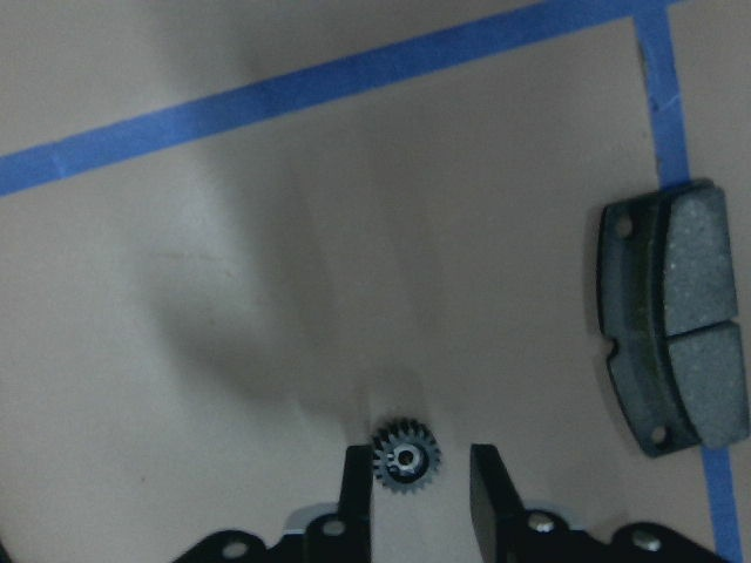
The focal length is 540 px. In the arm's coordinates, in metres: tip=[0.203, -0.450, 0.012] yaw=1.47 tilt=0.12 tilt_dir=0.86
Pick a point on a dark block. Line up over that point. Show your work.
Dark block: pixel (675, 316)
Going straight down, the gripper lands at: (414, 459)
Error right in the picture ≈ 0.081 m
Error up in the picture ≈ 0.043 m
Picture right, in the arm's axes = (cos(yaw), sin(yaw)) = (cos(1.47), sin(1.47)) = (0.101, 0.995)
Picture up, in the arm's axes = (-sin(yaw), cos(yaw)) = (-0.995, 0.101)
Move = error right · picture right + error up · picture up = 0.081 · (0.101, 0.995) + 0.043 · (-0.995, 0.101) = (-0.035, 0.085) m
Target = tip + move = (0.203, -0.450) + (-0.035, 0.085) = (0.168, -0.365) m
Length of the move = √((-0.035)² + 0.085²) = 0.092 m
Lined up already (within 0.02 m)? 0.092 ≥ 0.02, so no
